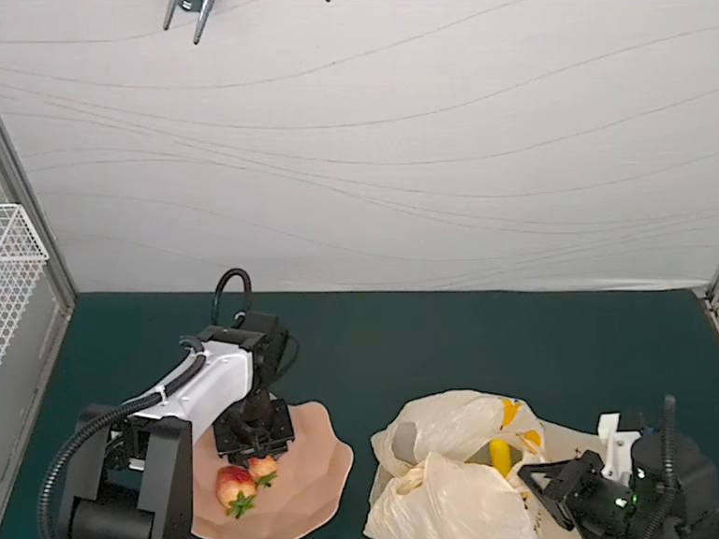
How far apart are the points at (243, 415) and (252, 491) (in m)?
0.168
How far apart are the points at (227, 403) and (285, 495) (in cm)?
31.0
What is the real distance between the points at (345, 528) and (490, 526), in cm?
20.3
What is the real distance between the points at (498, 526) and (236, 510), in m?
0.368
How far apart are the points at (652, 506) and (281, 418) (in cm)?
48.3
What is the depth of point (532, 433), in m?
0.833
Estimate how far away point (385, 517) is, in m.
0.833
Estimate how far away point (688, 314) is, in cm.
126.9
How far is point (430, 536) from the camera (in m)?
0.791
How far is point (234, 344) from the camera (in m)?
0.738
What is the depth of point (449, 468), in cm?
77.8
